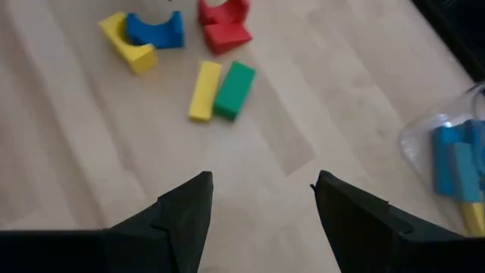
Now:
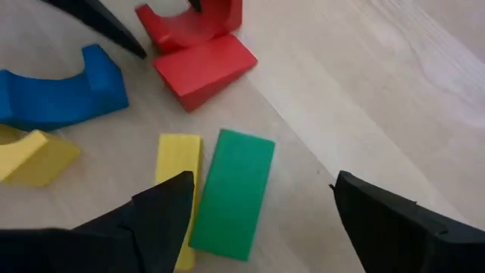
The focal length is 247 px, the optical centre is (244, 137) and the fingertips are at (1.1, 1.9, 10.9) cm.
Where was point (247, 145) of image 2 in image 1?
[243, 70]
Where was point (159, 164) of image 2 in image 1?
[199, 77]
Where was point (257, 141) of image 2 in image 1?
[248, 69]
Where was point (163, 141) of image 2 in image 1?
[203, 65]
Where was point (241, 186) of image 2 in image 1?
[238, 86]
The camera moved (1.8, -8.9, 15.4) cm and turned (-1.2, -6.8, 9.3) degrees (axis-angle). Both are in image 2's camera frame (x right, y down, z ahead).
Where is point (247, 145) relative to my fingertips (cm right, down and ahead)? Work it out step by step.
Match in image 1: (243, 70)
Lens distortion: small
With the camera's turn undone = (243, 70) rotated by (1.2, 6.8, -9.3) degrees = (261, 63)
Parallax in y = 63 − 145 = -82 px
Pixels from centre = 63 − 137 = -74 px
Depth = (focal length × move down − pixels from centre × move ahead) ÷ parallax = (247 × (-8.9) − (-74) × 15.4) ÷ (-82) = (-2198.3 − (-1139.6)) ÷ (-82) = -1058.7 ÷ (-82) = 12.9 cm
Right of the camera = (x − centre x) × depth ÷ focal length = (247 − 244) × 12.9 ÷ 247 = 0.2 cm
Down from the camera = (y − centre y) × depth ÷ focal length = (145 − 137) × 12.9 ÷ 247 = 0.4 cm
Offset = (right, down, depth) − fingertips = (0.2, 0.4, 12.9) − (1.1, 1.9, 10.9) = (-0.9, -1.5, 2.0) cm
Would closing now pinch that exact spot? no
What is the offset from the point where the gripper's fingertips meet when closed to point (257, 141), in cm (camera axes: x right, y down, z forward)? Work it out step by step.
Match in image 1: (248, 69)
Lens distortion: small
With the camera's turn undone = (248, 69) rotated by (1.2, 6.8, -9.3) degrees = (266, 61)
Parallax in y = 61 − 141 = -80 px
Pixels from centre = 61 − 137 = -76 px
Depth = (focal length × move down − pixels from centre × move ahead) ÷ parallax = (247 × (-8.9) − (-76) × 15.4) ÷ (-80) = (-2198.3 − (-1170.4)) ÷ (-80) = -1027.9 ÷ (-80) = 12.8 cm
Right of the camera = (x − centre x) × depth ÷ focal length = (257 − 244) × 12.8 ÷ 247 = 0.7 cm
Down from the camera = (y − centre y) × depth ÷ focal length = (141 − 137) × 12.8 ÷ 247 = 0.2 cm
Offset = (right, down, depth) − fingertips = (0.7, 0.2, 12.8) − (1.1, 1.9, 10.9) = (-0.4, -1.7, 1.9) cm
Would closing now pinch that exact spot? no
